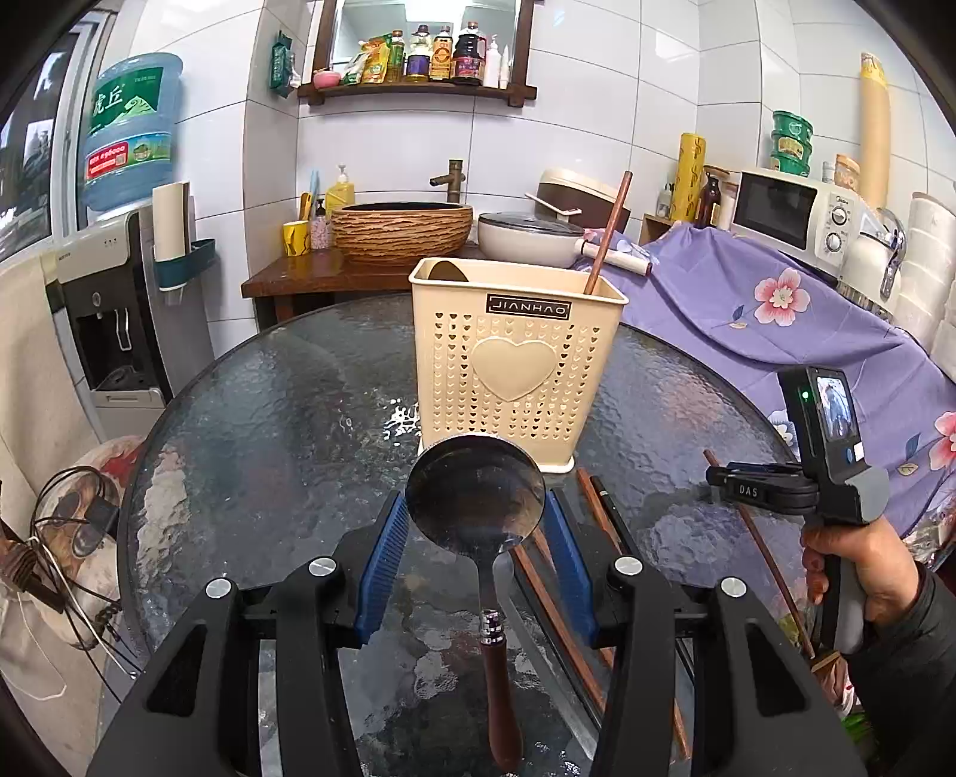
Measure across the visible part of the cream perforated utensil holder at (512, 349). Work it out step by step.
Real span ~ 12.9 cm
Edge pixels: (416, 342), (599, 379)
Apparent span = sqrt((599 - 416)**2 + (379 - 342)**2) = 187 px
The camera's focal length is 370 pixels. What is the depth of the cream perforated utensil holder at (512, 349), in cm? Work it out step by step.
Distance from the camera = focal length * real span / apparent span = 370 * 12.9 / 187 = 25.5 cm
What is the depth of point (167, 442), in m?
0.28
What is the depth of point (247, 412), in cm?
33.5
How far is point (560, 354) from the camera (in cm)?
23.8
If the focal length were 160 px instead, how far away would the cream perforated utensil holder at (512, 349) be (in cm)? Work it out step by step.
Distance from the camera = focal length * real span / apparent span = 160 * 12.9 / 187 = 11.0 cm
